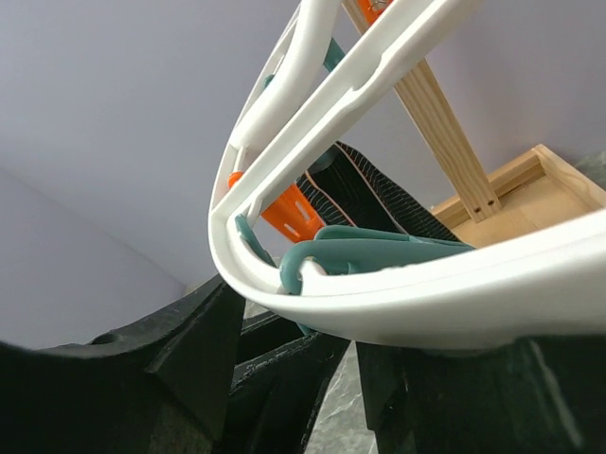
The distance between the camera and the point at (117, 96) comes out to 64.6 cm.
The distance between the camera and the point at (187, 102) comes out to 62.9 cm.
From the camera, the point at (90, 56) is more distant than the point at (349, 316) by 52.4 cm.
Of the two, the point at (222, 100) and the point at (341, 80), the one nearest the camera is the point at (341, 80).
